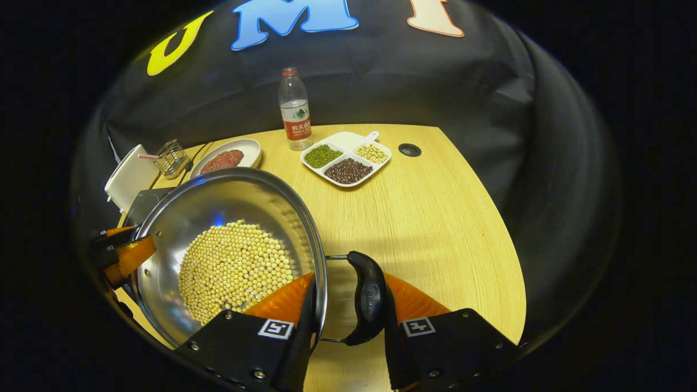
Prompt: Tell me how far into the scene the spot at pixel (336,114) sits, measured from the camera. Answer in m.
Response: ~0.473 metres

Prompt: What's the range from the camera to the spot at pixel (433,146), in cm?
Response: ~41.2 centimetres

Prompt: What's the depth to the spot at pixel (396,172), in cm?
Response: ~35.0 centimetres

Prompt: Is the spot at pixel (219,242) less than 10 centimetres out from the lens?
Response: No

